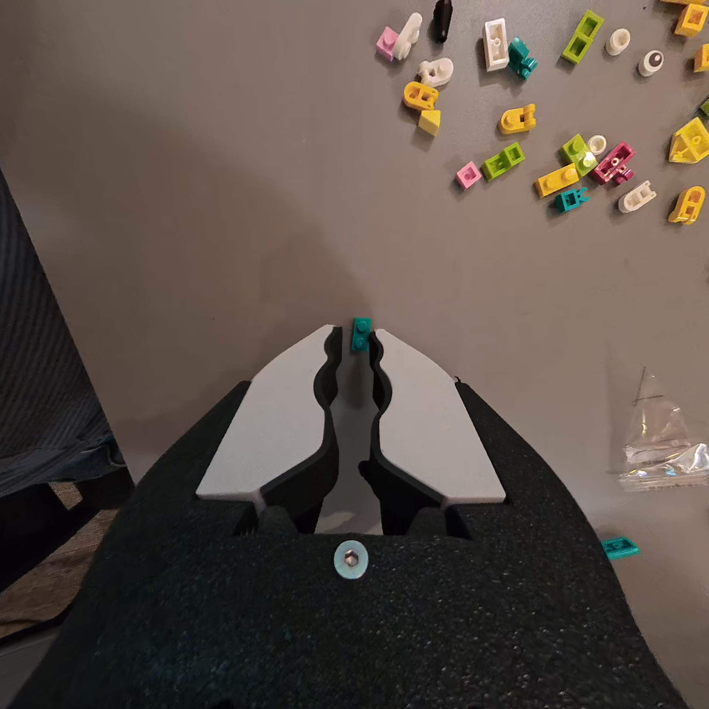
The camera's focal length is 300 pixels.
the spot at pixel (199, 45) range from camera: 13.0 centimeters.
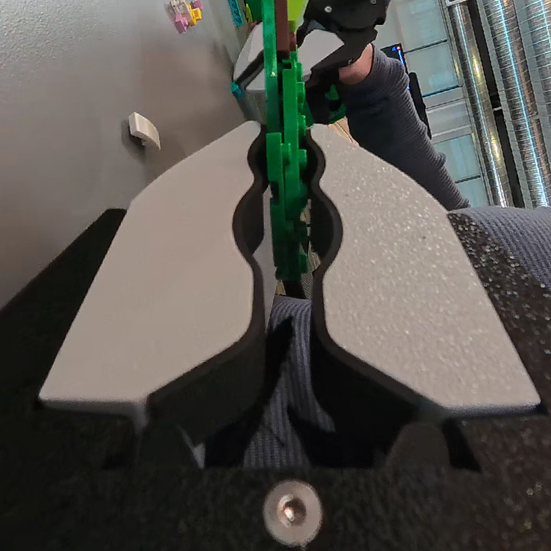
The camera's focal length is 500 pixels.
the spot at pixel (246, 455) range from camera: 23.6 centimeters.
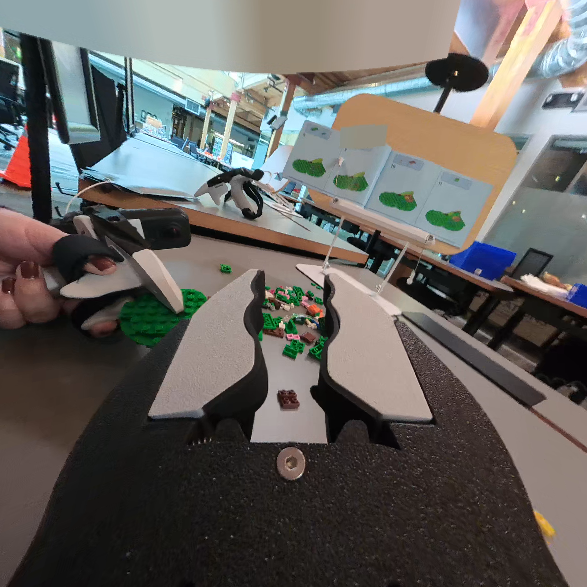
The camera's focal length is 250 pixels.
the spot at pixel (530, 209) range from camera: 306.3 centimeters.
